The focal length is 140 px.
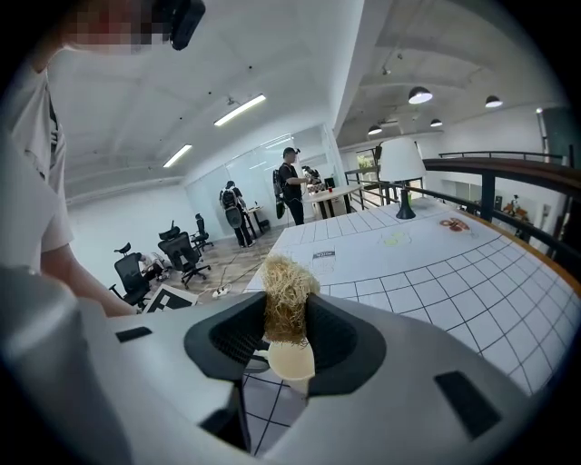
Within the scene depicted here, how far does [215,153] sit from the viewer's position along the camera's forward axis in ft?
12.291

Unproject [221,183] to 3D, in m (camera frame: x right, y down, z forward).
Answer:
(-2.135, -1.457, 4.137)

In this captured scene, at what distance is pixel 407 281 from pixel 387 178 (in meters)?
0.442

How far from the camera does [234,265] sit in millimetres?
2589

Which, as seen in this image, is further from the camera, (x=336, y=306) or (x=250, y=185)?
(x=250, y=185)

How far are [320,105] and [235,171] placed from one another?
9.749 feet

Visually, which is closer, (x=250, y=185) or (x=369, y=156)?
(x=250, y=185)

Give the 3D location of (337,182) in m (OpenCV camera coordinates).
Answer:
(1.442, -1.326, 3.688)

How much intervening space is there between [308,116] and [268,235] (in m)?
3.257

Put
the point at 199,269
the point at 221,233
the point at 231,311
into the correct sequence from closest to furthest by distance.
the point at 231,311
the point at 199,269
the point at 221,233

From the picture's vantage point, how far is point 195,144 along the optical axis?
3659 millimetres

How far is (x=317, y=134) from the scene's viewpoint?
341.7 centimetres

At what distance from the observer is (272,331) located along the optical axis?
0.309ft

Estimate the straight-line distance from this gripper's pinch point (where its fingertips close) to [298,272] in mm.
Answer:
25

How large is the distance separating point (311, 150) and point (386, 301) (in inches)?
166.65

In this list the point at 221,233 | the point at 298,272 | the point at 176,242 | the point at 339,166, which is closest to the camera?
the point at 298,272

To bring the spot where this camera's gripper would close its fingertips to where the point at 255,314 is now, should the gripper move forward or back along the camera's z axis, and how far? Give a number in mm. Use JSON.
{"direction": "back", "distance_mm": 25}

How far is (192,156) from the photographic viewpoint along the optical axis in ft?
12.833

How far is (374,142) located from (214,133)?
5819 millimetres

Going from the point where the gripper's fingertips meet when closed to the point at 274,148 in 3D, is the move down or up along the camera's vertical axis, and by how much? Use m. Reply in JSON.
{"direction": "up", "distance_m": 2.258}

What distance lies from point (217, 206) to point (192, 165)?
1.746 metres

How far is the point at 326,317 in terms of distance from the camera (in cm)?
6.9

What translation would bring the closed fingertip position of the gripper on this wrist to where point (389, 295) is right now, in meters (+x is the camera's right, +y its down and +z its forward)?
(0.246, 0.102, 0.150)

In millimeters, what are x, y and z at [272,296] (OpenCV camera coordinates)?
(-10, 51, 97)

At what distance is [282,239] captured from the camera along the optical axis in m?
0.822

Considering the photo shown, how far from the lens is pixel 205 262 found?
3206 mm

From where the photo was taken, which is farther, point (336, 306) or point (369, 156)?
point (369, 156)
